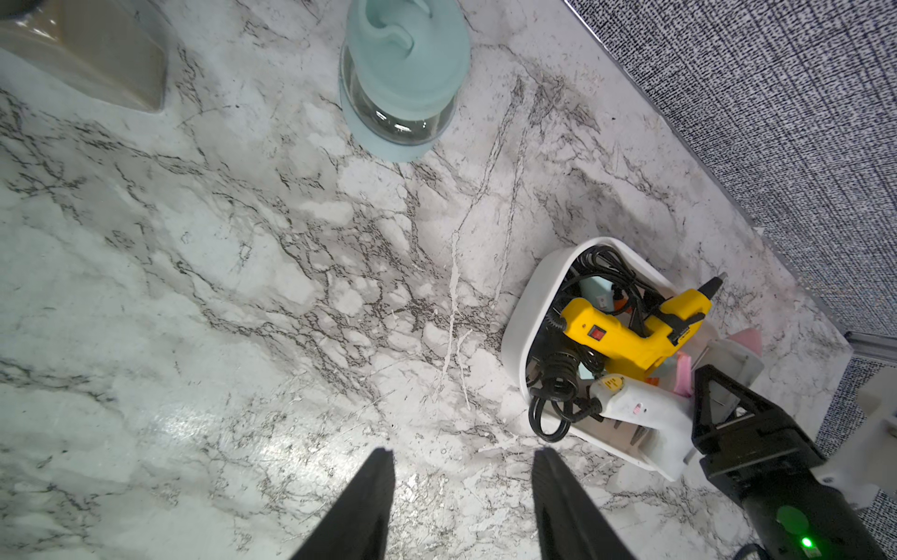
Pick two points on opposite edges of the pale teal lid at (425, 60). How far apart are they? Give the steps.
True size ~ 6.2 cm
Endpoints: (353, 60), (469, 60)
Size in the image = 469 - 353 = 116 px
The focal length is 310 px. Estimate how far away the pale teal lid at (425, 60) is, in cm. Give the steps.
Depth = focal length * true size / size in the image = 310 * 6.2 / 116 = 16.6 cm
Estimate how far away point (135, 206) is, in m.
0.218
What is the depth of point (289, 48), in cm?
23.6
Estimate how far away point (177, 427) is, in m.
0.241
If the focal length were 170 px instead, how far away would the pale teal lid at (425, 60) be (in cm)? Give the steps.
Depth = focal length * true size / size in the image = 170 * 6.2 / 116 = 9.1 cm
